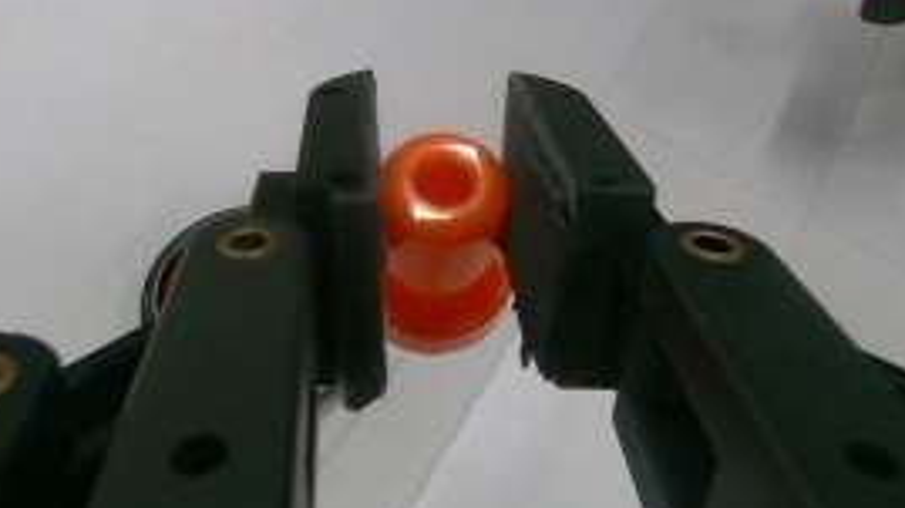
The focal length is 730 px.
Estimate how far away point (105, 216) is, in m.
0.24
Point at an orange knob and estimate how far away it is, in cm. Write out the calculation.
Position in the image: (442, 176)
Endpoints: (447, 136), (447, 351)
Apparent span = 351 - 136 = 215 px
True span: about 3.4 cm
Distance = focal length * true span / apparent span = 730 * 3.4 / 215 = 11.5 cm
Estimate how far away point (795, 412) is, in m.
0.06
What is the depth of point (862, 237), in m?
0.27
